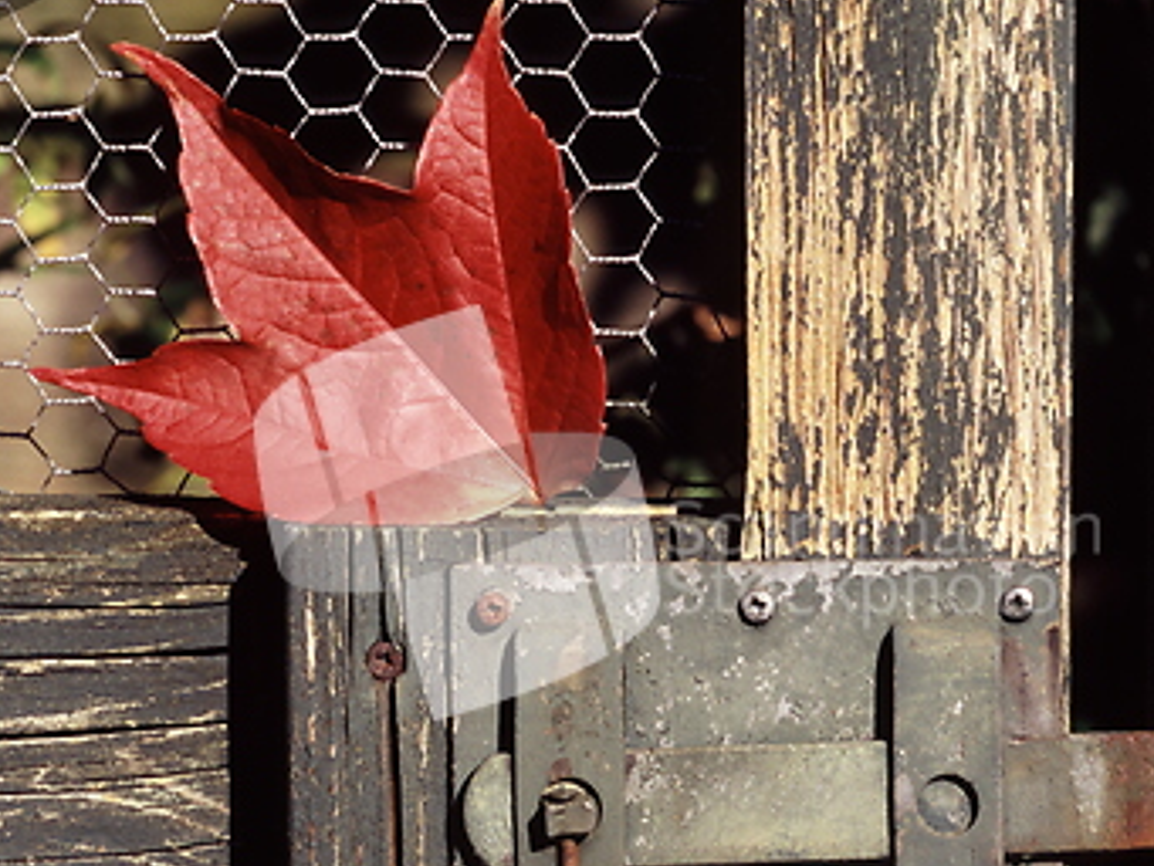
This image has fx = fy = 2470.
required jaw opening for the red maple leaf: 4.5 inches.
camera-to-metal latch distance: 19.4 inches.
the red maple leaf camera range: 20.1 inches.
